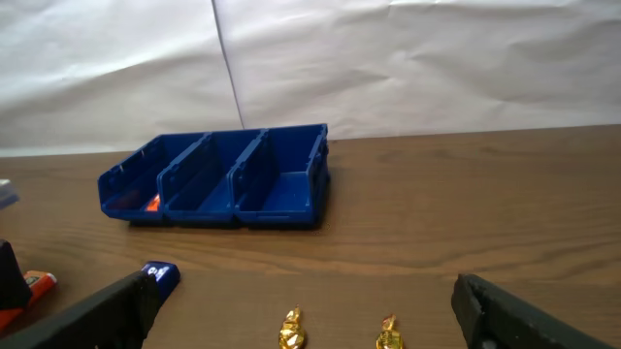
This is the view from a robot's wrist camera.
### The white backdrop at <408, 58> or the surface at <259, 124>, farther from camera?
the surface at <259, 124>

### The surface at <279, 115> or the surface at <320, 204>, farther from camera?
the surface at <279, 115>

### The surface at <572, 315> or the surface at <143, 80>, farther from camera?
the surface at <143, 80>

### The surface at <471, 200> or the surface at <51, 178>, farther from camera?
the surface at <51, 178>

### how far is the white backdrop at <408, 58> from the surface at <51, 178> in real life
Roughly is fine.
75 centimeters

### What's the distance between the surface at <143, 80> and the surface at <572, 315>? Roughly is fine.
74 centimeters

### Can you measure the surface at <471, 200> to the surface at <279, 115>? Roughly is fine.
37 centimeters

